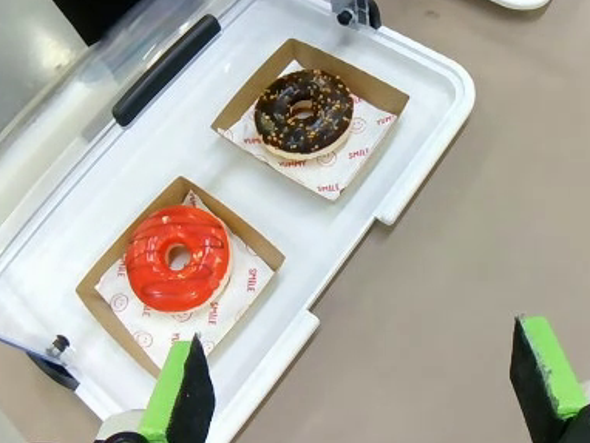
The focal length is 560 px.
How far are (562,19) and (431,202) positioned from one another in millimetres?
284

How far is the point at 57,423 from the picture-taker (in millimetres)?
465

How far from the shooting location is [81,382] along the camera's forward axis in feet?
1.469

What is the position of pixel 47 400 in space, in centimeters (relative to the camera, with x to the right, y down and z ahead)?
(-23.4, 17.1, 47.5)

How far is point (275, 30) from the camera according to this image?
0.580m

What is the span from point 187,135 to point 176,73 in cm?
20.6

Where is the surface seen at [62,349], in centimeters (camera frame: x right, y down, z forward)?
(-19.7, 11.0, 43.8)

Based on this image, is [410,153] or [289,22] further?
[289,22]

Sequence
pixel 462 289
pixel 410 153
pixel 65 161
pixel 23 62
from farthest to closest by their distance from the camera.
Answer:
pixel 23 62 > pixel 410 153 > pixel 462 289 > pixel 65 161

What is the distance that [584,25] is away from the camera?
54.7cm

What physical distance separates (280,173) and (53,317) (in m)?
0.256

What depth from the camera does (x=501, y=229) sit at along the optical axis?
47.7 centimetres

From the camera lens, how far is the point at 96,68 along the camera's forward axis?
36.9 centimetres

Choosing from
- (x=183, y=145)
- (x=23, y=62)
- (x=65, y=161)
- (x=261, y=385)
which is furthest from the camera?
(x=23, y=62)

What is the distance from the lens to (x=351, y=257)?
1.596 feet

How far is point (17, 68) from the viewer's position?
187.5 centimetres

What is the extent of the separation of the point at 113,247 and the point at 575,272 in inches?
16.17

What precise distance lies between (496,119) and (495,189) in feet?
0.251

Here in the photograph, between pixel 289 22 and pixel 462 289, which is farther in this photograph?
pixel 289 22

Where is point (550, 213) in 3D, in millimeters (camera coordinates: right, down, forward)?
(233, -4, 475)

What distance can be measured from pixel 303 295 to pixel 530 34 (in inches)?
14.79

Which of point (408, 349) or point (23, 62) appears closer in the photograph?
point (408, 349)

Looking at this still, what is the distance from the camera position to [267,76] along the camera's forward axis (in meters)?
0.543
